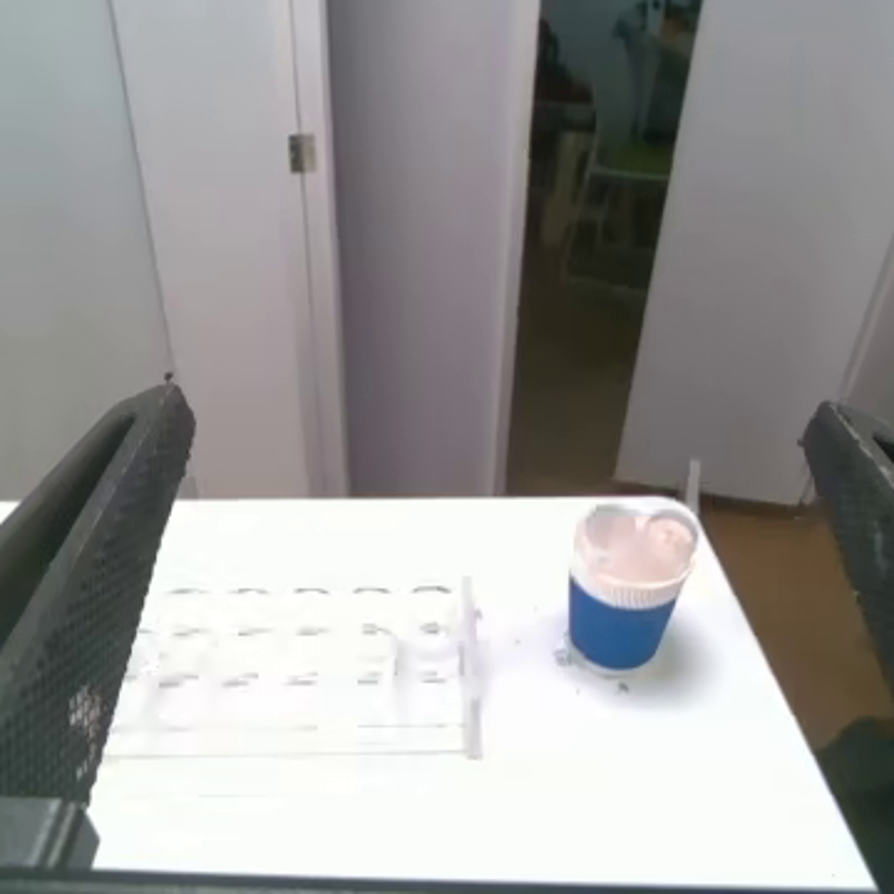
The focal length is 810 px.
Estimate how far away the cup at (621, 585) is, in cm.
52.5
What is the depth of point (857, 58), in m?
1.243
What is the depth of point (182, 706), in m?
0.491
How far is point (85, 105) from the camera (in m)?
1.156
